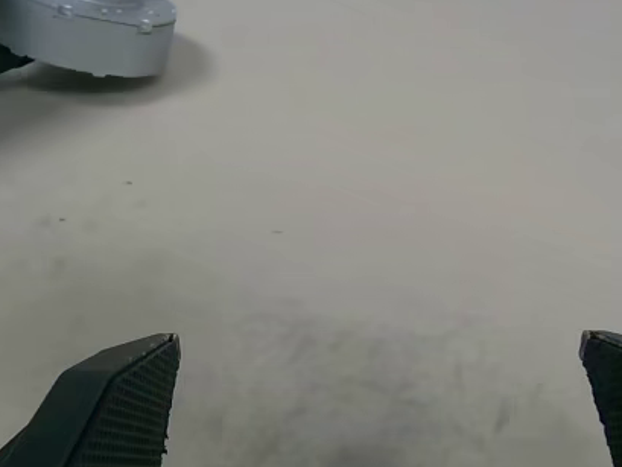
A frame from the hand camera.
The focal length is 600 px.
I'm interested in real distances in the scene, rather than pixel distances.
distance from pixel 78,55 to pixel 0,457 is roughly 23.0 centimetres
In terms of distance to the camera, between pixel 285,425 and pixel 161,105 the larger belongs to pixel 161,105.
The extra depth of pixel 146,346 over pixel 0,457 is 2.8 centimetres.
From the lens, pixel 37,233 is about 20.9 centimetres away.
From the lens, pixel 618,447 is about 9.0 centimetres away.
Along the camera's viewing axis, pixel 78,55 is 26.1 centimetres out.
